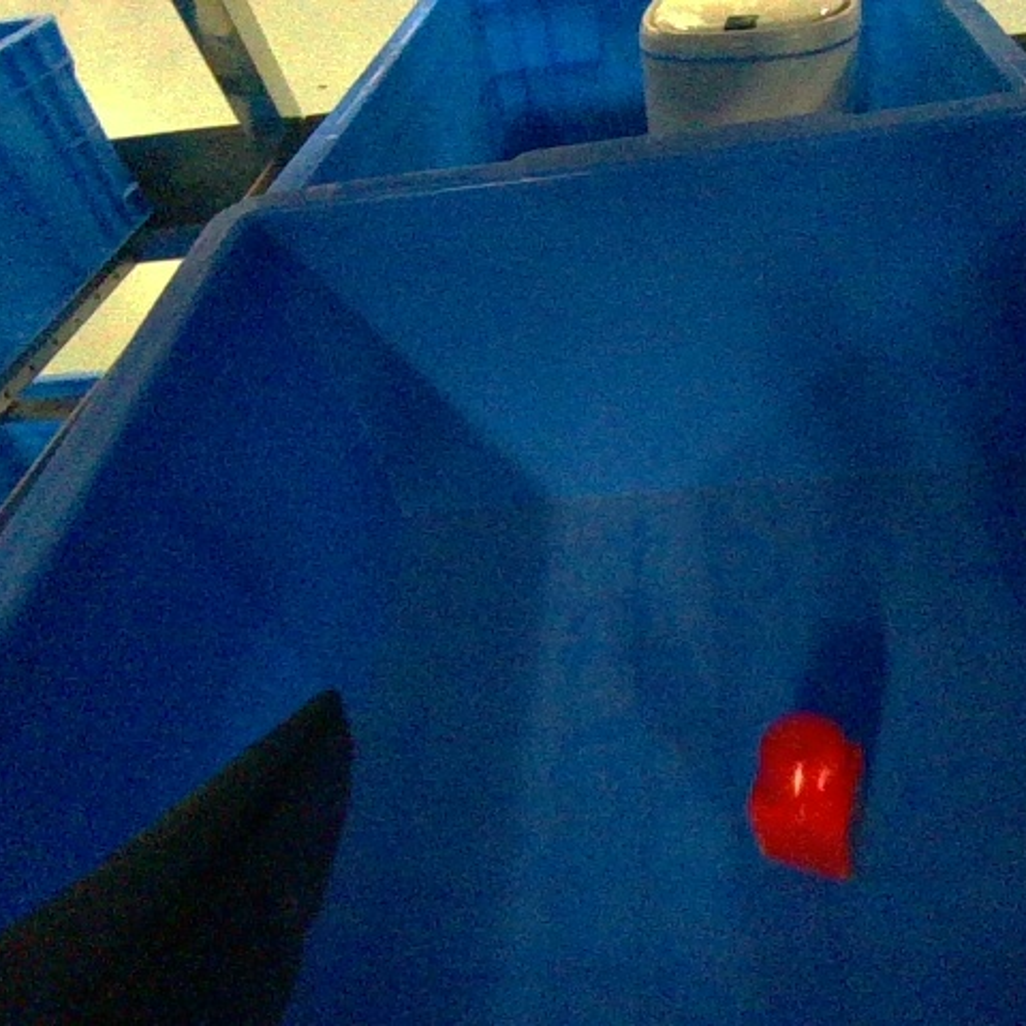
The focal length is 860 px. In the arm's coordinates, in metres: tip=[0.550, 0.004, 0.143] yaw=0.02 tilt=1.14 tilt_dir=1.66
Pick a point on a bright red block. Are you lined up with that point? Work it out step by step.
Bright red block: at (804, 794)
Going straight down, the gripper lands at: (752, 976)
Offset right in the picture ≈ 0.021 m
Offset up in the picture ≈ 0.047 m
Picture right, in the arm's axes = (cos(yaw), sin(yaw)) = (cos(0.02), sin(0.02)) = (1.000, 0.020)
Picture up, in the arm's axes = (-sin(yaw), cos(yaw)) = (-0.020, 1.000)
Move = offset right × picture right + offset up × picture up = 0.021 × (1.000, 0.020) + 0.047 × (-0.020, 1.000) = (0.020, 0.047) m
New position = tip + move = (0.550, 0.004) + (0.020, 0.047) = (0.570, 0.051) m
Distance to move = √(0.020² + 0.047²) = 0.051 m
Lined up (within 0.02 m)? 0.051 ≥ 0.02, so no
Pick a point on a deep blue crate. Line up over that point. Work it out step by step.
Deep blue crate: at (460, 428)
Going straight down, the gripper lands at: (752, 976)
Offset right in the picture ≈ -0.118 m
Offset up in the picture ≈ 0.226 m
Picture right, in the arm's axes = (cos(yaw), sin(yaw)) = (cos(0.02), sin(0.02)) = (1.000, 0.020)
Picture up, in the arm's axes = (-sin(yaw), cos(yaw)) = (-0.020, 1.000)
Move = offset right × picture right + offset up × picture up = -0.118 × (1.000, 0.020) + 0.226 × (-0.020, 1.000) = (-0.123, 0.224) m
New position = tip + move = (0.550, 0.004) + (-0.123, 0.224) = (0.427, 0.228) m
Distance to move = √((-0.123)² + 0.224²) = 0.256 m
Lined up to begin with (within 0.02 m)? 0.256 ≥ 0.02, so no
